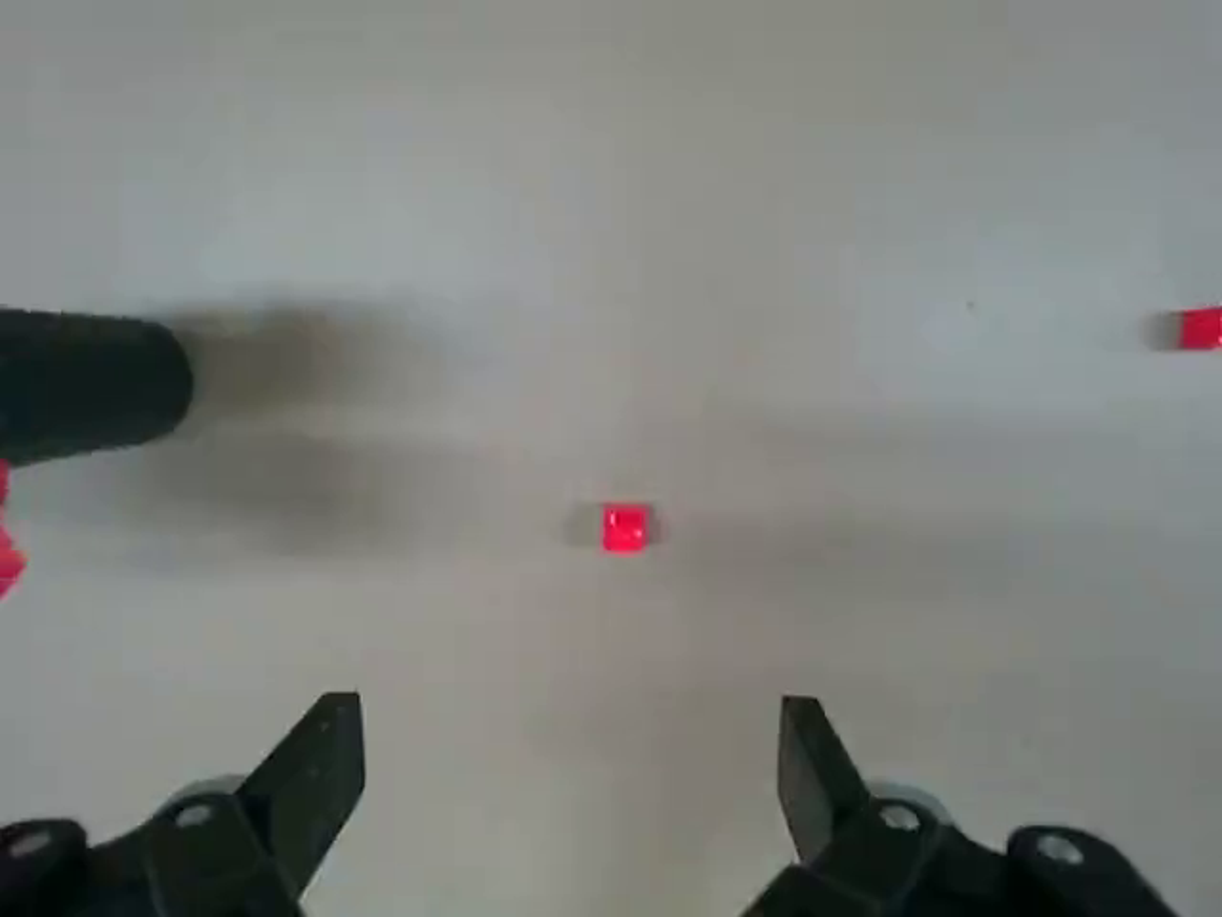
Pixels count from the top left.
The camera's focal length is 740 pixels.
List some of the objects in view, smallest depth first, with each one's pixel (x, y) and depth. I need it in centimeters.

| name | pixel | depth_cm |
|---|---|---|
| red plastic object | [12, 560] | 29.2 |
| red plastic object | [625, 526] | 55.5 |

